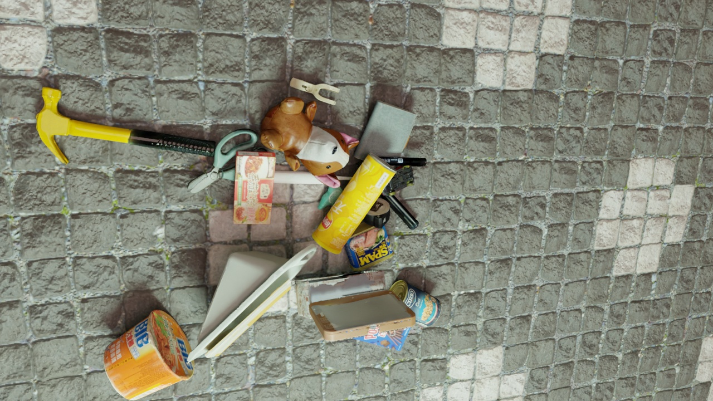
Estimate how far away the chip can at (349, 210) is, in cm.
105.2
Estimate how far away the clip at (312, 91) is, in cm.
103.0
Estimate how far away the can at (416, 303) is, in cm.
119.4
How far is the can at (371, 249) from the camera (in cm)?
112.9
